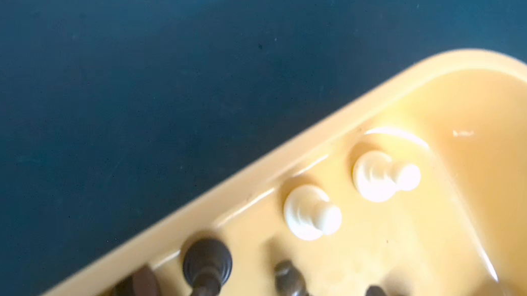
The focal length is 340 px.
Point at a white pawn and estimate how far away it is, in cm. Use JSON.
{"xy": [383, 177], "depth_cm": 14.9}
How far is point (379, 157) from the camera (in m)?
0.155
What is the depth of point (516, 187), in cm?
13.9
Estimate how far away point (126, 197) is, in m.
0.134
